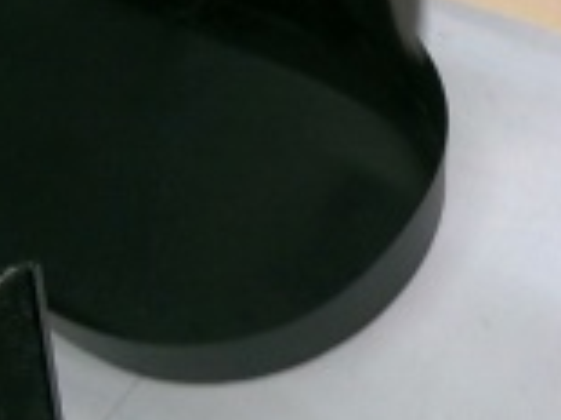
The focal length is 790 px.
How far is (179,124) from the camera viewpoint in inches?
11.84

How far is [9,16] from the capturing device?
1.161 feet

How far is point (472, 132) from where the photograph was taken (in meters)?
0.276

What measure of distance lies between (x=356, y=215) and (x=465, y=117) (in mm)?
56

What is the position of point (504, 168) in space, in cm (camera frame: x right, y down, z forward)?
(7.7, -1.4, 26.5)

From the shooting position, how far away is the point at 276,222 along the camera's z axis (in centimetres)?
26.8

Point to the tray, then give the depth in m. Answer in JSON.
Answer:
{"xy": [103, 135], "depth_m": 0.304}

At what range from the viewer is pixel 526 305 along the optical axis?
235mm

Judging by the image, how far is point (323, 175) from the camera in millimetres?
275

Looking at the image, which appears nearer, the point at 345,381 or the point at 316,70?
the point at 345,381

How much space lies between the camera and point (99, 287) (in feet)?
0.873

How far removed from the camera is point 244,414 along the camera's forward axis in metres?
0.232

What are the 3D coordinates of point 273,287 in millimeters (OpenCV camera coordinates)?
(-2, 25, 253)

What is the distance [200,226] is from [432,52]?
0.366 feet

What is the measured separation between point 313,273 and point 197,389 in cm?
5.2

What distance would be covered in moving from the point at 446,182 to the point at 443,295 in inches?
1.69

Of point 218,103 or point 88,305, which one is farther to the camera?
point 218,103

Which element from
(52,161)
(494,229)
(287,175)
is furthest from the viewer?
(52,161)
